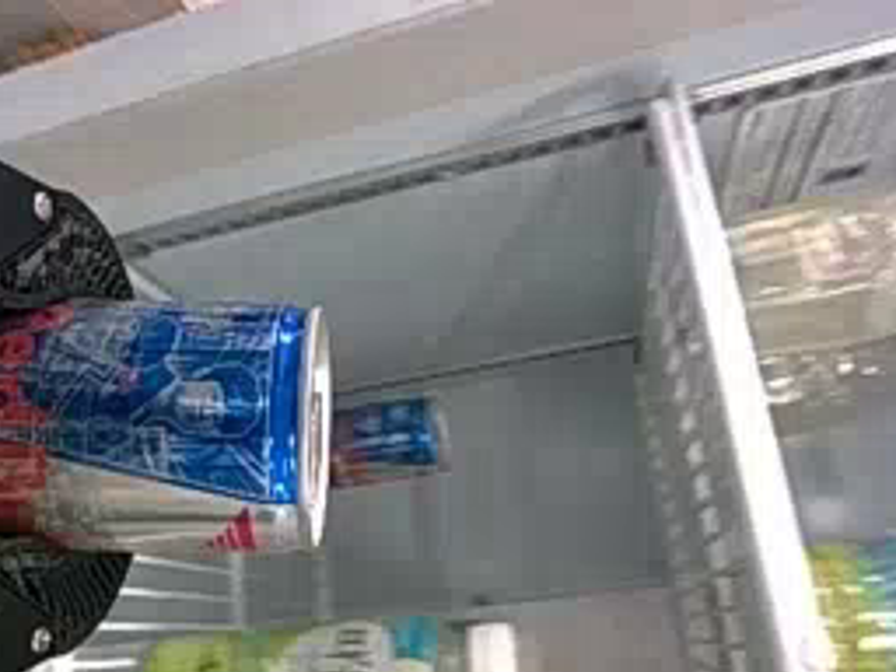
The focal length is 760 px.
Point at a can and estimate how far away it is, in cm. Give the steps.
Pixel: (113, 428)
Endpoints: (35, 534), (39, 313)
Span in pixels = √((39 - 35)² + (534 - 313)²) = 221 px
Physical span ≈ 4.3 cm
Depth = focal length × physical span / span in pixels = 760 × 4.3 / 221 = 14.8 cm
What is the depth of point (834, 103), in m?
0.341
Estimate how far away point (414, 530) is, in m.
0.646
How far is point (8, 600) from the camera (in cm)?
13.2
